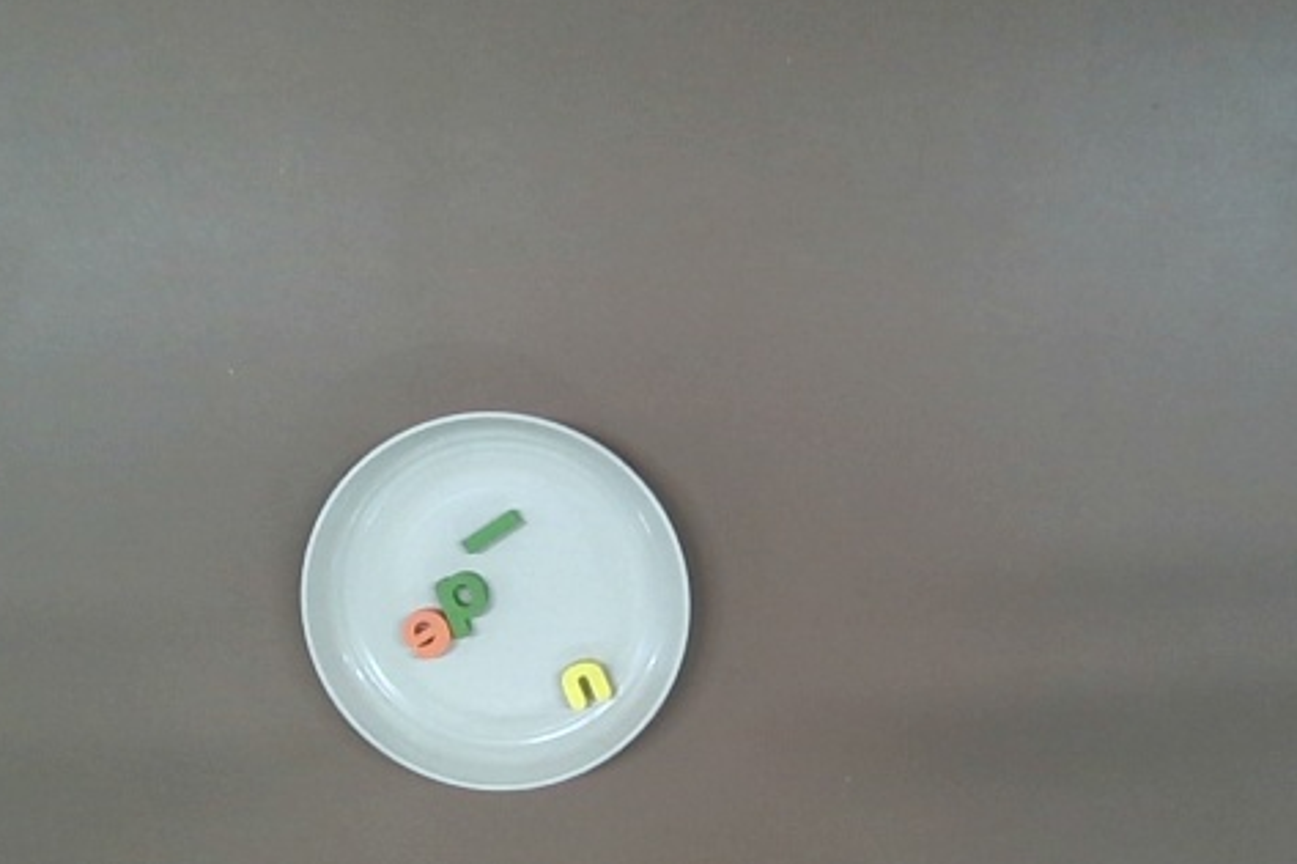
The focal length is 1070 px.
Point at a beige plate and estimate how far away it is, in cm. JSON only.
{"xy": [377, 640], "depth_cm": 56.3}
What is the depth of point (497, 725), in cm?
57.4
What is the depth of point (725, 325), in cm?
53.8
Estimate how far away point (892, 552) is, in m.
0.559
